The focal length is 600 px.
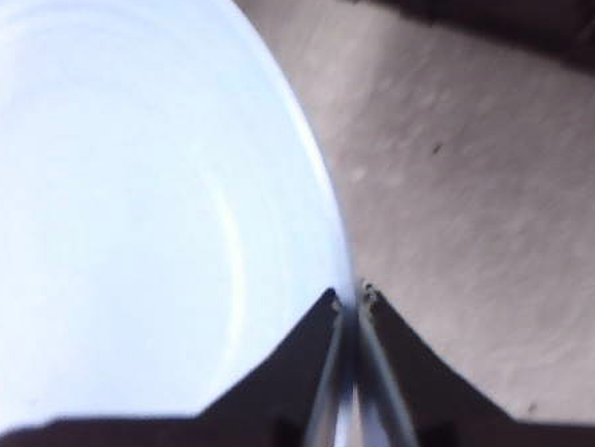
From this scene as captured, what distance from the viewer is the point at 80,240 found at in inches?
7.04

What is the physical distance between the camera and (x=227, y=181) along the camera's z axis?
0.160m

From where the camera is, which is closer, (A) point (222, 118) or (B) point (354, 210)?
(A) point (222, 118)

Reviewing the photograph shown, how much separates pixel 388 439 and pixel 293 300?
66 millimetres

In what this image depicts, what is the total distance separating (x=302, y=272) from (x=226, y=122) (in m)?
0.043

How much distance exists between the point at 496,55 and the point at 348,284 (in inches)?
11.62

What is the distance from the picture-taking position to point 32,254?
0.185 m

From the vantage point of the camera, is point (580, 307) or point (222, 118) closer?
point (222, 118)

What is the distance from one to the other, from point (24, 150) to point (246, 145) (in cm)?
7.0

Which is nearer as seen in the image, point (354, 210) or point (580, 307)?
point (580, 307)

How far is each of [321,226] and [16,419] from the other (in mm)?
118

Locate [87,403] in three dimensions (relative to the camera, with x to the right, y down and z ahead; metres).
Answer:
(-0.060, 0.052, 0.186)

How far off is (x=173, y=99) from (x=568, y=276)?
0.274 m

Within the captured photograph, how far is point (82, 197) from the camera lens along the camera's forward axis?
17.7 centimetres

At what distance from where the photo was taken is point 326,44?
0.421m

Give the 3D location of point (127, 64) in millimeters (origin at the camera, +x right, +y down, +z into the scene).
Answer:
(-45, -42, 164)

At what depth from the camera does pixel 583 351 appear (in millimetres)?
339

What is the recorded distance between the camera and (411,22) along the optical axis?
1.307 ft

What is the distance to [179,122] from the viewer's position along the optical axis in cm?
16.2

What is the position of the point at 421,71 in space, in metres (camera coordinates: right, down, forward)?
(0.083, -0.101, 0.392)

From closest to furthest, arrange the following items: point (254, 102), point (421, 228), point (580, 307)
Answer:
point (254, 102)
point (580, 307)
point (421, 228)

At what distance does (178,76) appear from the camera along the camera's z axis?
15.8 centimetres

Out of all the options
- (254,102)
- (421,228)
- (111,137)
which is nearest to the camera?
(254,102)
